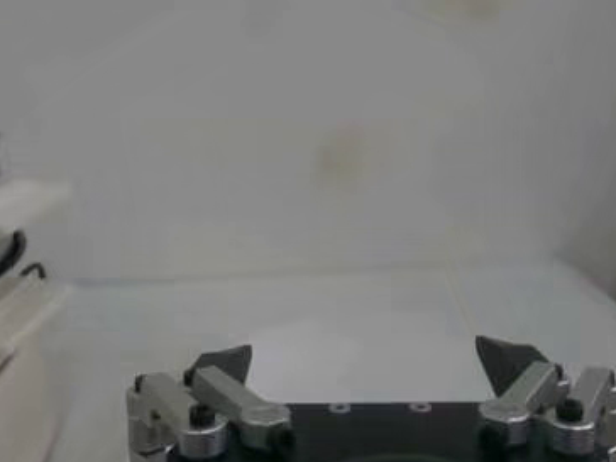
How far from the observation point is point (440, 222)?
0.668 metres

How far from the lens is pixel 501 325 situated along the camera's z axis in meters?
0.523

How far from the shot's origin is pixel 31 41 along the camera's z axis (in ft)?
1.944

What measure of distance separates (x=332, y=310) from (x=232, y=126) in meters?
0.232

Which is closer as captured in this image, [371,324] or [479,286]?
[371,324]

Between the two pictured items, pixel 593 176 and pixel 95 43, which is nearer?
pixel 95 43

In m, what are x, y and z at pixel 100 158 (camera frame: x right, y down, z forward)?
(-0.229, -0.081, 0.633)

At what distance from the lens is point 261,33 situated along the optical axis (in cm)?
59.7

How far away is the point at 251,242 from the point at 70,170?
21.7cm

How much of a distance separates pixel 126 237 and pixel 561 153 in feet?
1.716

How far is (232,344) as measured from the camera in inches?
20.76

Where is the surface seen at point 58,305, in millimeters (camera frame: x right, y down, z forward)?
(-149, 45, 344)

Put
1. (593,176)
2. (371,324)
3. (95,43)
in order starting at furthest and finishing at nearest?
(593,176) → (95,43) → (371,324)

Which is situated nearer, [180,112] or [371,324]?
[371,324]

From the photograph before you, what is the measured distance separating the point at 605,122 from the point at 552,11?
14.6cm

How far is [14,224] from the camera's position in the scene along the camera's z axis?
286mm

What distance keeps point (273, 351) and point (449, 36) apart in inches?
15.20

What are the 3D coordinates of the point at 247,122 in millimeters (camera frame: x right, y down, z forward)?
(-66, -121, 625)

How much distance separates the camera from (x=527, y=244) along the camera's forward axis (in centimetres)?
67.8

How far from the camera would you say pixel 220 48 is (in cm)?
60.1

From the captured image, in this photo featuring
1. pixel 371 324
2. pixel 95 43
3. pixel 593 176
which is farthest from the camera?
pixel 593 176

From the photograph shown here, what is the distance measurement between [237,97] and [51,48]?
0.198 metres

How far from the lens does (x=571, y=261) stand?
0.685m
